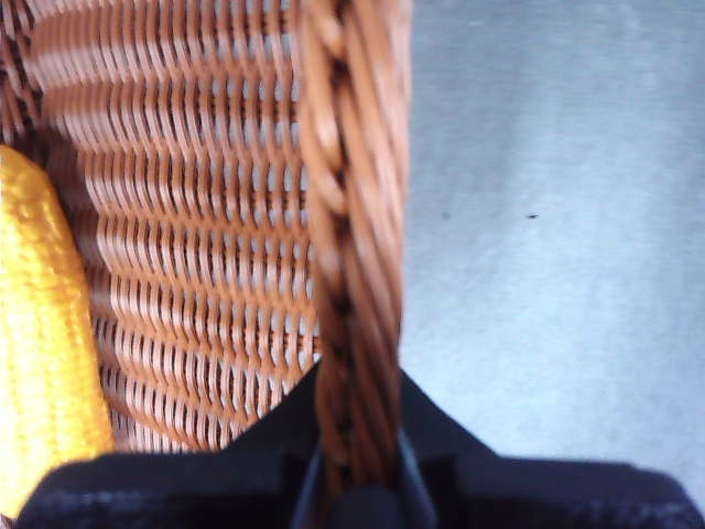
the surface at column 91, row 391 depth estimate = 0.206 metres.
closer to camera (the surface at column 38, row 75 vs the surface at column 295, row 359) = The surface at column 295, row 359.
farther from lens, the surface at column 683, row 51 or the surface at column 201, row 489 = The surface at column 683, row 51.
camera range to the surface at column 660, row 252 = 0.312 metres.
